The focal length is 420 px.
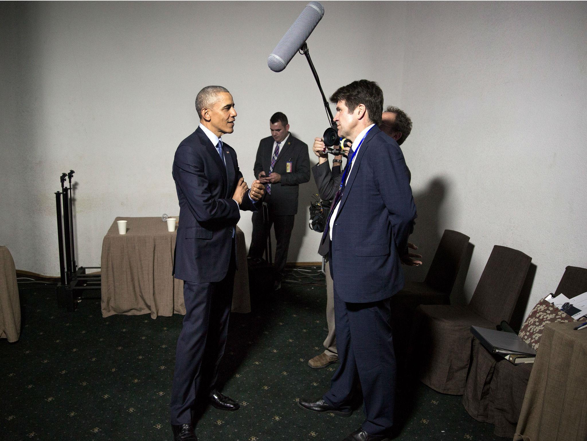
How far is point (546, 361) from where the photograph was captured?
174 centimetres

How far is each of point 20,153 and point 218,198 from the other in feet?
11.5

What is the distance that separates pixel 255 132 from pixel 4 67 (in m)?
2.63

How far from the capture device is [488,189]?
9.84 feet

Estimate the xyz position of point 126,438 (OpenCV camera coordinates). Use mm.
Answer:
(-800, 1046, 2002)

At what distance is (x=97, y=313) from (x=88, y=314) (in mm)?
67

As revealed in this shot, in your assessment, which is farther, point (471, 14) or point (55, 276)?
point (55, 276)

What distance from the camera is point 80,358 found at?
2.77 m

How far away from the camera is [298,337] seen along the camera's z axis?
315cm

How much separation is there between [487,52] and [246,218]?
3.06 m

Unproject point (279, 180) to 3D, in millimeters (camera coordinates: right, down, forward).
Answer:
(-140, -395, 4117)

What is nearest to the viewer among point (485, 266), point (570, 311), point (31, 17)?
point (570, 311)

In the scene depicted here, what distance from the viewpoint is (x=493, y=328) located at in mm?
2416

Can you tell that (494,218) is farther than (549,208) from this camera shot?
Yes

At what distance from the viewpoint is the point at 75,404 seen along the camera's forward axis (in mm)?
2270

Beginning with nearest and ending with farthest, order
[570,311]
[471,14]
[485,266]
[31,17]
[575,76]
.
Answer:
[570,311], [575,76], [485,266], [471,14], [31,17]

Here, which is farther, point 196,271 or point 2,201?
point 2,201

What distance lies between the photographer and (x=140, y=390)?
7.92 ft

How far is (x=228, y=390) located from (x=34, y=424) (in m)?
0.98

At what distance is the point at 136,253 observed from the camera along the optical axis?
11.1 feet

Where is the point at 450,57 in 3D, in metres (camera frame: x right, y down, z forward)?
(1.34, -1.40, 3.58)

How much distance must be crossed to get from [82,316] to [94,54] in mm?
2751

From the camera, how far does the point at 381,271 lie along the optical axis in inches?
70.1
